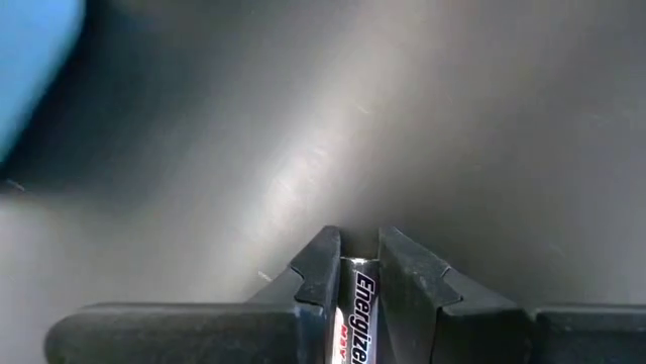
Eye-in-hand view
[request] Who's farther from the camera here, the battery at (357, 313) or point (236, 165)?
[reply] Point (236, 165)
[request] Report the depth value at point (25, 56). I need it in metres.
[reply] ~0.115 metres
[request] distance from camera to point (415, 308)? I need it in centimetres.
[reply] ~6.8 centimetres
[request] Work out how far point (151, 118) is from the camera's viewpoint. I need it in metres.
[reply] ~0.130 metres
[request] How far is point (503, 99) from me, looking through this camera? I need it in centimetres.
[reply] ~10.2 centimetres
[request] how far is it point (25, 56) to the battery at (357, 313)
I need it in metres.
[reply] ~0.144 metres
